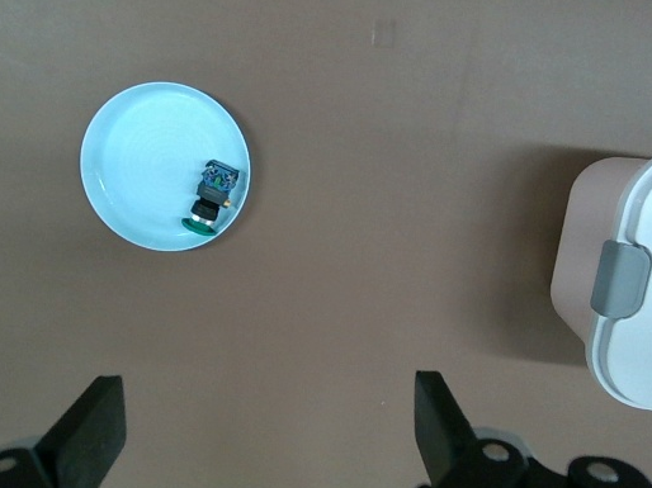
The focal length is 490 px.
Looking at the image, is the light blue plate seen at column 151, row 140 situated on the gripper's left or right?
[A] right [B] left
B
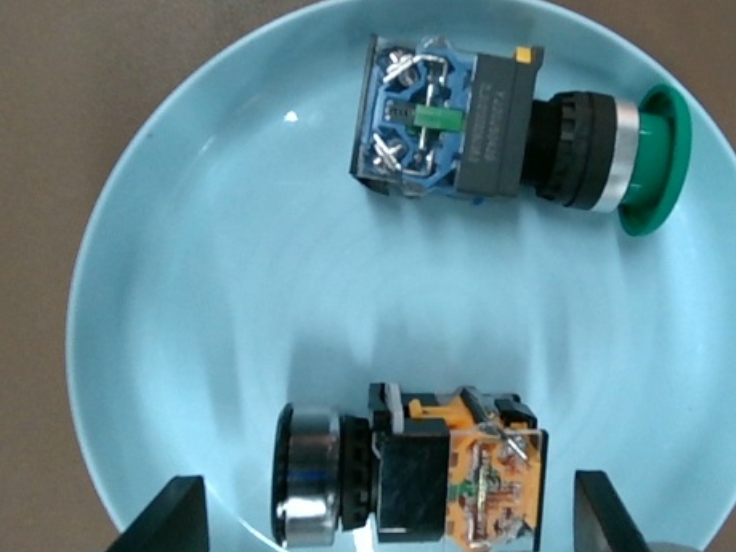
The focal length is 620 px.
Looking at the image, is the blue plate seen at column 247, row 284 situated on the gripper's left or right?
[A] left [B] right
A
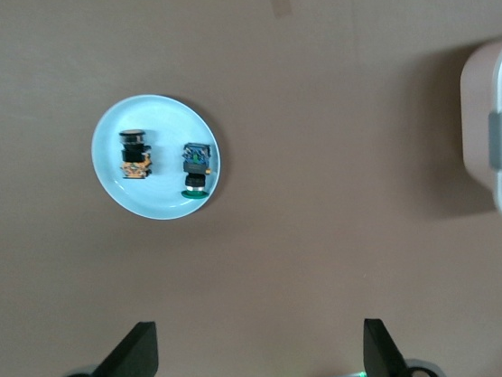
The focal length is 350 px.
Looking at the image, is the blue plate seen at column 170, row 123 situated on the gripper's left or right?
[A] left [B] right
A
